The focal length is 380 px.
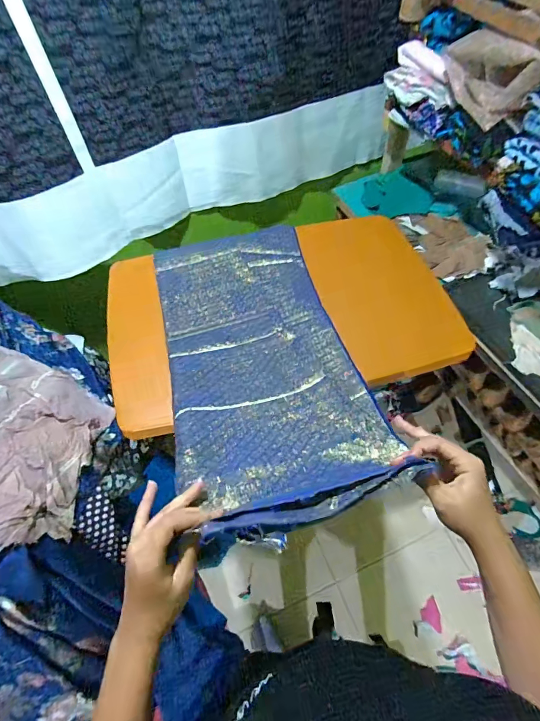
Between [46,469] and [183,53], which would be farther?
[183,53]

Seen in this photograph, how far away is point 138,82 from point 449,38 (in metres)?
0.72

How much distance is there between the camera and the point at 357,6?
3.158 feet

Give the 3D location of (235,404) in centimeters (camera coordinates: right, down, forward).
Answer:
(-5.1, 6.5, 56.2)

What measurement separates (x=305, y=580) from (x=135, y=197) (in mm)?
1254

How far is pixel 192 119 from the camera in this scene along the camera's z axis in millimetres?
982

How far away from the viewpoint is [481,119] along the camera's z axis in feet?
2.67

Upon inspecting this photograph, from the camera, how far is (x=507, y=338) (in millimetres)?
899

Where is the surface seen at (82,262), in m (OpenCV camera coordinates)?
(-0.525, -0.273, 1.054)

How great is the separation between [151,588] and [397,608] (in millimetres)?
1114

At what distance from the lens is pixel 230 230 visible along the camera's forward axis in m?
1.27

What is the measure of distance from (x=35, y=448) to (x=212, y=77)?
92.6 centimetres

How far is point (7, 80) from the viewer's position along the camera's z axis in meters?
0.73

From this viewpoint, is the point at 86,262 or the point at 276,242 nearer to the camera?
the point at 276,242

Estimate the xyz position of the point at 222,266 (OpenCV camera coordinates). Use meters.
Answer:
(-0.114, -0.227, 0.910)

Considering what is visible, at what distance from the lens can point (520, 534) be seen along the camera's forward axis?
126.7cm

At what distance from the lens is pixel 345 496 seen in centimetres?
35.3

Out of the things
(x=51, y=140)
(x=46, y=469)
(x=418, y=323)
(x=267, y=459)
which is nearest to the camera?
(x=267, y=459)

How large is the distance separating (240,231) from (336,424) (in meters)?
0.97

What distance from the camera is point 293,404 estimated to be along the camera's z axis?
0.55m

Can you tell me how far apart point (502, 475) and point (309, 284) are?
3.502ft

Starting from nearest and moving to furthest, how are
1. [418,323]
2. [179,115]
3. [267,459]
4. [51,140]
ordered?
1. [267,459]
2. [51,140]
3. [179,115]
4. [418,323]

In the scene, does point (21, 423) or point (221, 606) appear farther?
point (221, 606)
